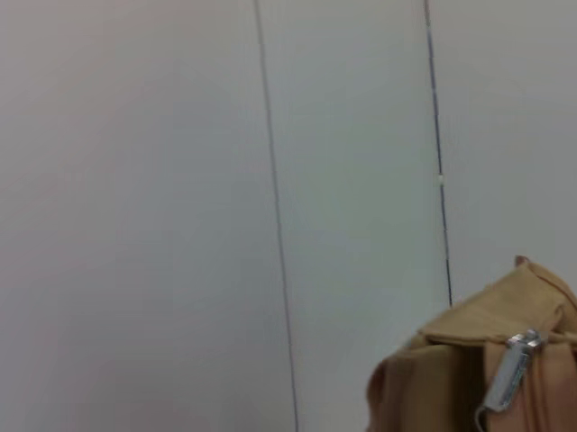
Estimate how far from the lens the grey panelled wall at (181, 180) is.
421 mm

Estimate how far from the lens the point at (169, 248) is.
410 mm

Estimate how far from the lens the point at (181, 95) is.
424 mm

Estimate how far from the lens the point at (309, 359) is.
561 mm

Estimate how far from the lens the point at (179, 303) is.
418 mm

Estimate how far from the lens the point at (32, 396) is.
325 mm

